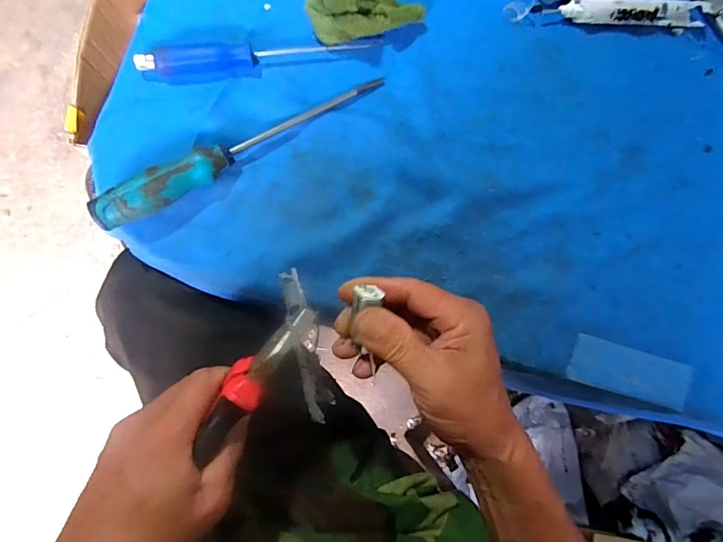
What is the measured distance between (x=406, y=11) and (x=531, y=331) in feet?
0.97

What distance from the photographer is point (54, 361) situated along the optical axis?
946mm

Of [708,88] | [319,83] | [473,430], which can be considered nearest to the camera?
[473,430]

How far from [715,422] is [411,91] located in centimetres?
40.6

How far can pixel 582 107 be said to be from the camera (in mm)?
394

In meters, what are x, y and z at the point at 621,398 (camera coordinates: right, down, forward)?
(0.235, 0.115, 0.383)

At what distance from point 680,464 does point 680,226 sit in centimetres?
73.4

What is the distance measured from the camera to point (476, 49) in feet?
1.28

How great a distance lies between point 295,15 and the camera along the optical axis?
367mm

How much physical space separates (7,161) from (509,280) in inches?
42.73

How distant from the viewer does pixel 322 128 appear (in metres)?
0.36

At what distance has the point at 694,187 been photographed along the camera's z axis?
39.1cm

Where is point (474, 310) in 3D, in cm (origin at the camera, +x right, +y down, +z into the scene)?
(7.3, 2.5, 27.3)

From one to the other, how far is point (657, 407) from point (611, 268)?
0.429ft

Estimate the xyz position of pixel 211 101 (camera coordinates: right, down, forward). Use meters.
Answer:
(-0.123, -0.141, 0.352)

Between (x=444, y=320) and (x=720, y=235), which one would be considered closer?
(x=444, y=320)

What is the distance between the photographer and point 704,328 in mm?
385

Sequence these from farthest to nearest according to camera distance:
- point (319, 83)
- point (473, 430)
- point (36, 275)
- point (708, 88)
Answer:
point (36, 275)
point (708, 88)
point (319, 83)
point (473, 430)

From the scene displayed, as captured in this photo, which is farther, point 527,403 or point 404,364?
point 527,403

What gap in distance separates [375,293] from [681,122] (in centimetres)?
36.7

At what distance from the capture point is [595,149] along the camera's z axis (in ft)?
1.28

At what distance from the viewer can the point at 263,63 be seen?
36.0 cm

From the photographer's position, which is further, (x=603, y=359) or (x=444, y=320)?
(x=603, y=359)
